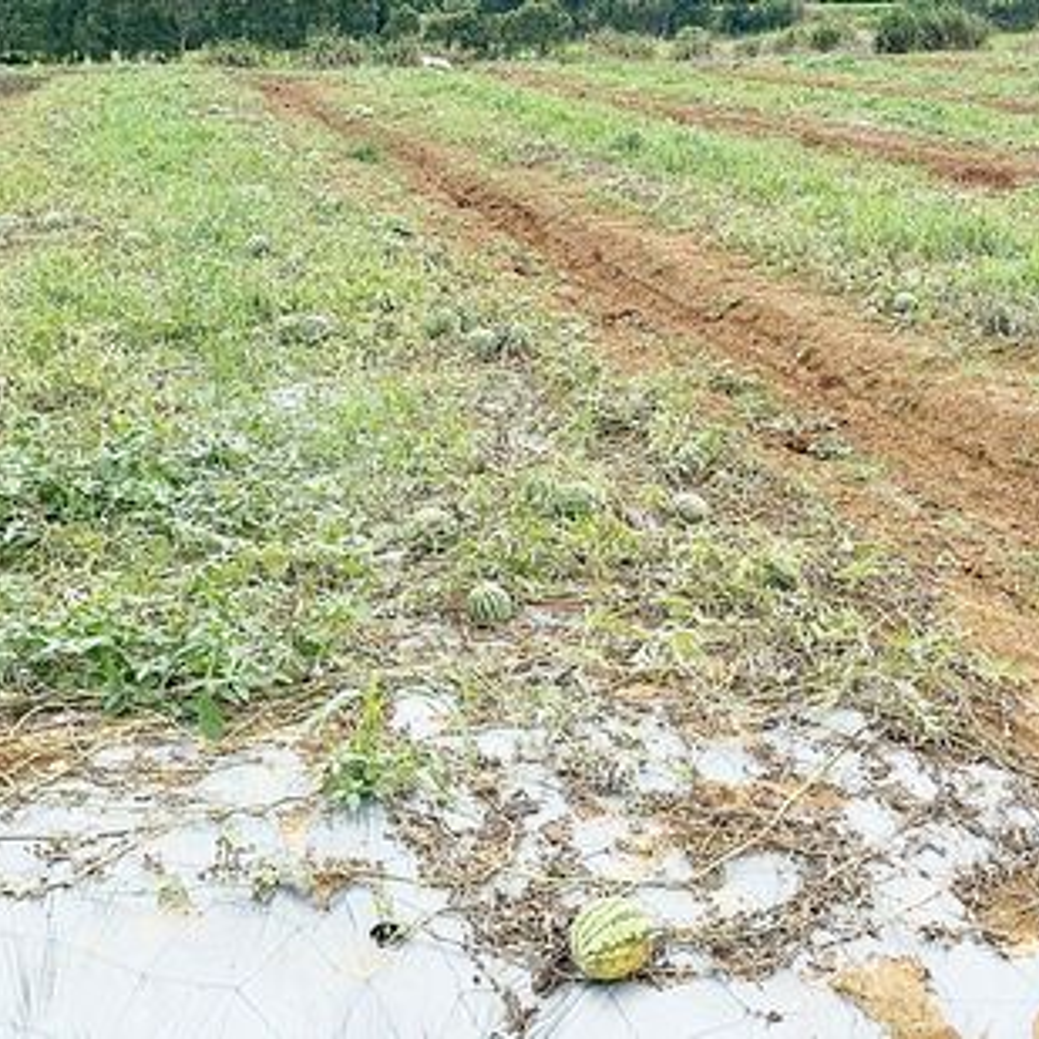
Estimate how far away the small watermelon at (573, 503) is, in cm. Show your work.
Edge pixels: (530, 503), (606, 498)
Physical span: about 29.3 cm
Span in the image = sqrt((606 - 530)^2 + (503 - 498)^2) = 76 px
Focal length: about 1600 px
Distance from the camera = focal length * physical span / span in the image = 1600 * 29.3 / 76 = 616.8 cm
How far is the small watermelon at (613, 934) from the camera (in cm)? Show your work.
Edge pixels: (566, 935), (659, 935)
Physical span: about 21.1 cm
Span in the image = 659 - 566 = 93 px
Distance from the camera = focal length * physical span / span in the image = 1600 * 21.1 / 93 = 363.0 cm
